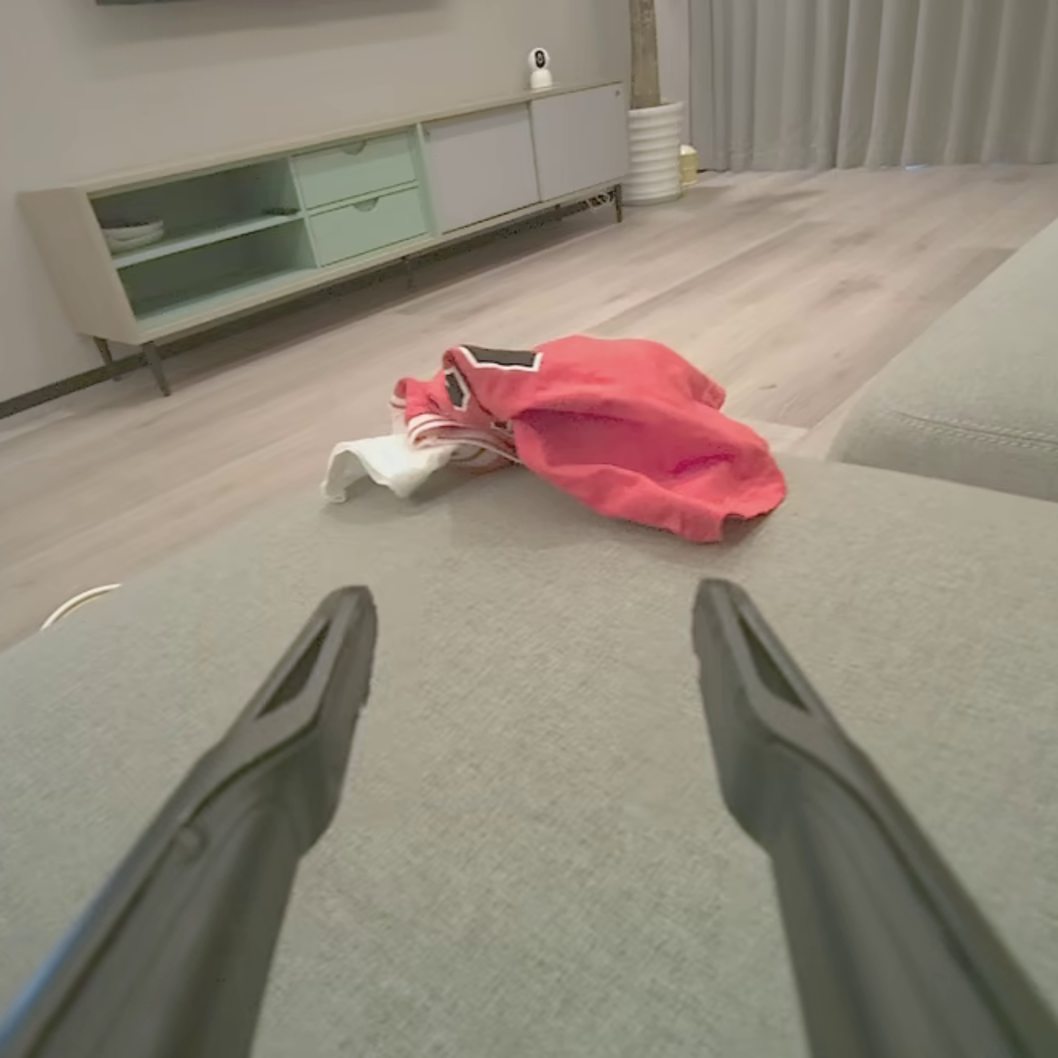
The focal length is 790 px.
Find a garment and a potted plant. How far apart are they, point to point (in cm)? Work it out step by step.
Garment: pixel (596, 407), depth ≈ 37.3 cm
Potted plant: pixel (653, 188), depth ≈ 329.4 cm
Offset across the image ≈ 152.9 cm
Depth offset = 329.4 - 37.3 = 292.1 cm
Total distance = sqrt(offset across the image^2 + depth offset^2) = sqrt(152.9^2 + 292.1^2) = 329.7 cm
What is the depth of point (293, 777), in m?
0.081
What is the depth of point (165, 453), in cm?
163.2
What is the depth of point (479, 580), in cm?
35.8
